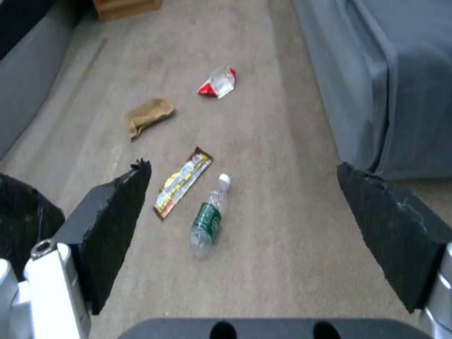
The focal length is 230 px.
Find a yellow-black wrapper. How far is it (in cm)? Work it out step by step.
Position in the image: (181, 184)
Opposite edges: (171, 174), (189, 190)
Size in pixels = sqrt((189 - 171)^2 + (190 - 174)^2) = 24 px
Actual size: about 7.3 cm
Depth = focal length * actual size / size in pixels = 230 * 7.3 / 24 = 70.0 cm
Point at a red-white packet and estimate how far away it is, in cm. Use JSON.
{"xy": [217, 82], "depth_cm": 88.4}
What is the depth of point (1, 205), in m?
0.422
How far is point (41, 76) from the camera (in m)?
1.096
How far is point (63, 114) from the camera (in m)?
1.015
